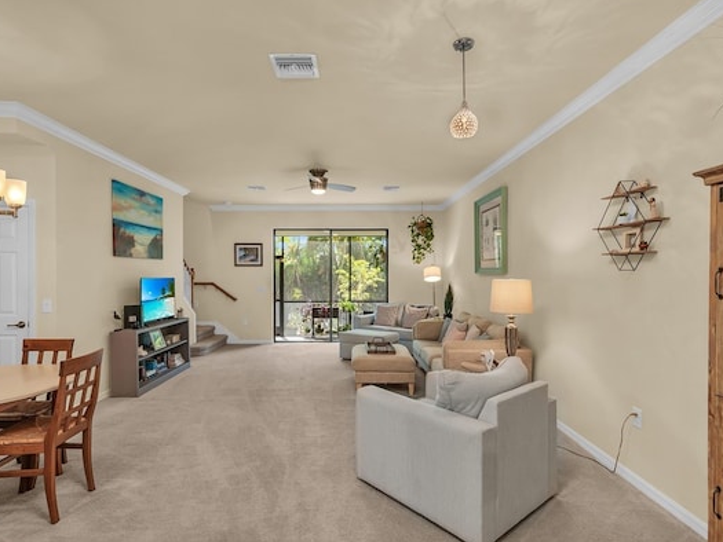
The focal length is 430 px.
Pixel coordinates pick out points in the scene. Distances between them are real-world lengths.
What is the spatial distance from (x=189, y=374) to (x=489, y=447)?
5011mm

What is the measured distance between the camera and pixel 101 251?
15.6 ft

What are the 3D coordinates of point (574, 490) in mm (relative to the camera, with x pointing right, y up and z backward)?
(1387, -1430, -2778)

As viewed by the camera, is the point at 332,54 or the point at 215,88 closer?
the point at 332,54

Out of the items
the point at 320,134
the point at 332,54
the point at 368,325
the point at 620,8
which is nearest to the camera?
the point at 620,8

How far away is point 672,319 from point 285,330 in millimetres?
7266

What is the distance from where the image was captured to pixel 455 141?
4.50 m

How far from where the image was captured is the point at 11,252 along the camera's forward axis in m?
3.99

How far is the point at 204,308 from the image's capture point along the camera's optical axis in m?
8.78

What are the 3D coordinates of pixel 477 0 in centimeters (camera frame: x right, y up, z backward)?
(58, 136, -218)

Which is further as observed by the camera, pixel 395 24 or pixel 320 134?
pixel 320 134

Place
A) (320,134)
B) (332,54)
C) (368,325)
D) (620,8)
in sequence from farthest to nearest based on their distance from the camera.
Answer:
(368,325), (320,134), (332,54), (620,8)

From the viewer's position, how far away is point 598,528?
237 centimetres

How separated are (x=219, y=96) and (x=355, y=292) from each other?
586cm

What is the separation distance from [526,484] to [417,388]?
2958mm

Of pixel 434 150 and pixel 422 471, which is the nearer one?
pixel 422 471

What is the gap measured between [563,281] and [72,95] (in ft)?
14.2

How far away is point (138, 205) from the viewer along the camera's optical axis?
5.51 meters

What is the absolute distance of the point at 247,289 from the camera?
875 centimetres

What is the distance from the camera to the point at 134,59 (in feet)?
9.08

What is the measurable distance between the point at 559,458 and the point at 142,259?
17.3 feet

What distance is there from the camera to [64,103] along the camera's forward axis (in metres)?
3.49

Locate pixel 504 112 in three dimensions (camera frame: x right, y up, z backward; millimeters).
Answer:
(1224, 1361, -3698)
